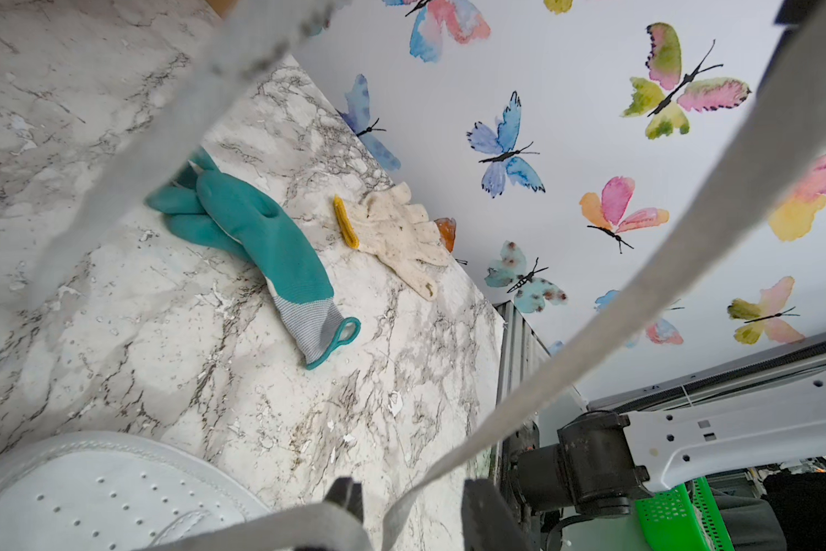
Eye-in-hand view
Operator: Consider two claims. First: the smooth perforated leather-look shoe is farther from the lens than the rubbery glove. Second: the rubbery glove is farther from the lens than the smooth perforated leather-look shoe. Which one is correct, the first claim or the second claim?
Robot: The second claim
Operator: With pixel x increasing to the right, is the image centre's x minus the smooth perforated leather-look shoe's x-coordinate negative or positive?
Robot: Positive
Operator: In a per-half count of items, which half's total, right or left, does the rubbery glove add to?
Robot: Left
